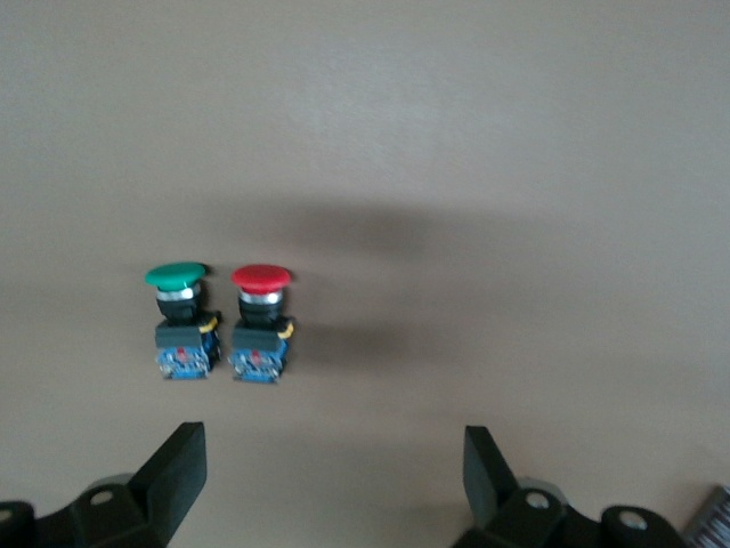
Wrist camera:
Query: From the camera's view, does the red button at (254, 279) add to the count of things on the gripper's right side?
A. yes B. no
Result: B.
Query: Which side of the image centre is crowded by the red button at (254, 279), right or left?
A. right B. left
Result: B.
